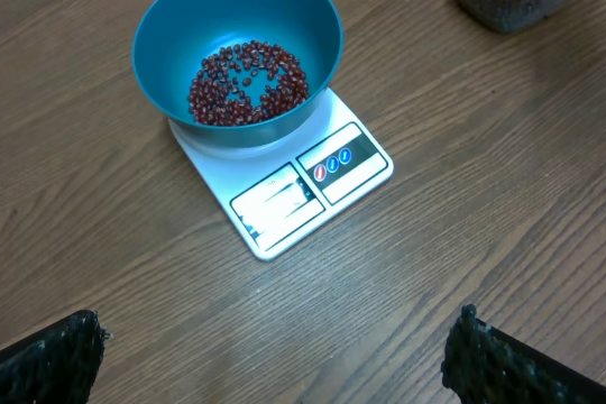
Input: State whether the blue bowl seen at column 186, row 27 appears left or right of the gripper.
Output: Left.
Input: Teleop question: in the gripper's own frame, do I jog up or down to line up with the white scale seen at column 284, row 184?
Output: Down.
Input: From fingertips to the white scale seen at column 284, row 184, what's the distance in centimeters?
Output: 23.8 centimeters.
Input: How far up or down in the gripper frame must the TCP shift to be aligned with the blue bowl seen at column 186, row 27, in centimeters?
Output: 7.0 centimeters up.
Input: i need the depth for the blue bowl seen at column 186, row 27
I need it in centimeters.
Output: 33.5 centimeters.
